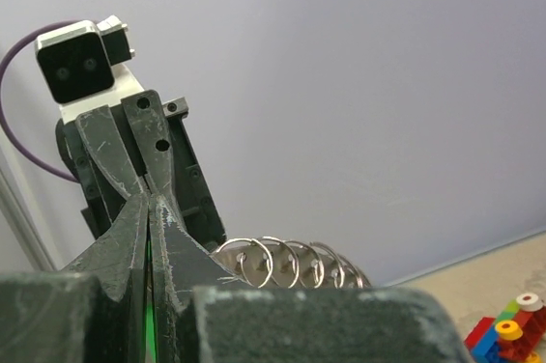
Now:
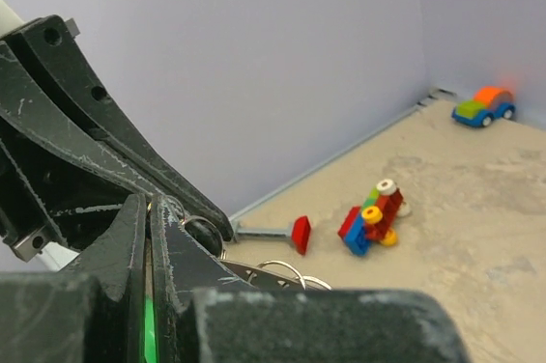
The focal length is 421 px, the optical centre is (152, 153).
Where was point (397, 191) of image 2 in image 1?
[544, 310]
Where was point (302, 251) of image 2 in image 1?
hidden
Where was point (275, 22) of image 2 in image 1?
[404, 111]
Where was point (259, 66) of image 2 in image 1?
[383, 152]
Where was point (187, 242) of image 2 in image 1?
on the gripper
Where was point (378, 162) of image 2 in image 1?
[519, 273]
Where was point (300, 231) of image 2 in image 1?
hidden
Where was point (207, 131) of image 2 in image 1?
[320, 210]
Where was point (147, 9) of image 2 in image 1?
[275, 88]
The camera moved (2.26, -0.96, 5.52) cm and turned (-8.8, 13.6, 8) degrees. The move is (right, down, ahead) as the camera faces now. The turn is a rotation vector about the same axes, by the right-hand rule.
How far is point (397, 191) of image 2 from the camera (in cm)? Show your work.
In image 1: (544, 310)
Lens distortion: small
Corrected for the turn = (544, 310) rotated by (8.8, -13.6, -8) degrees = (390, 182)
Parallax in y = 182 - 191 = -9 px, too small to triangulate
Depth by eye ≈ 66.8 cm
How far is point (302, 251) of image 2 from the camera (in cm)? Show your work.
In image 1: hidden, so can't triangulate
Depth by eye ≈ 70.7 cm
